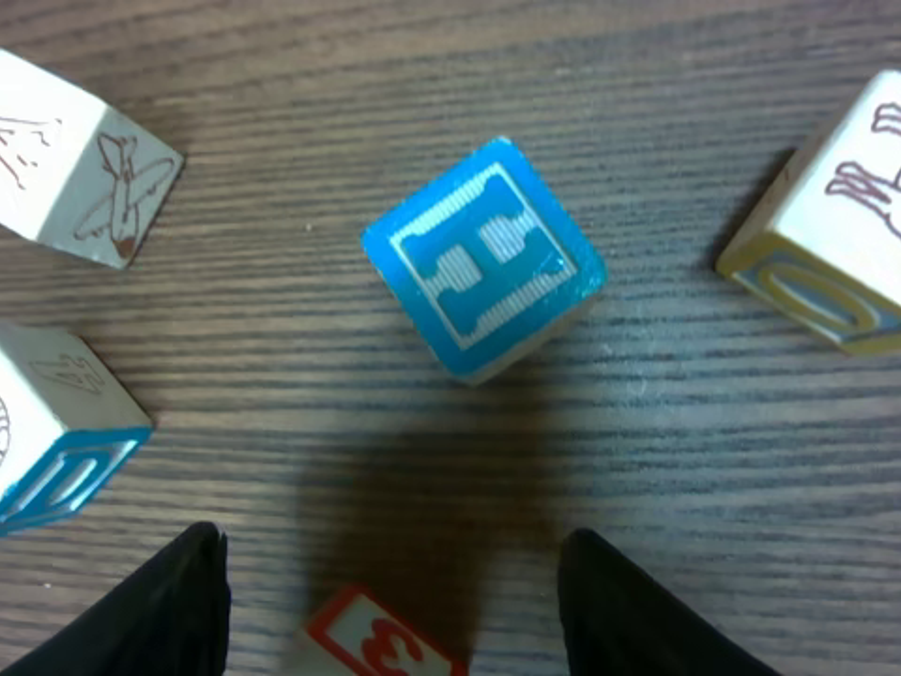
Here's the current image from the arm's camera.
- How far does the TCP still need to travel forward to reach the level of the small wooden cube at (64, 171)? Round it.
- Approx. 5 cm
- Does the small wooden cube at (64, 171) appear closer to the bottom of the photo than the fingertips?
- No
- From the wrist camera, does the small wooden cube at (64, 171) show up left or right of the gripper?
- Left
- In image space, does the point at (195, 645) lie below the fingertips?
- Yes
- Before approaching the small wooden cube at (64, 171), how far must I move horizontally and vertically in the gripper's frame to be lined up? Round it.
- 7 cm left; 5 cm up
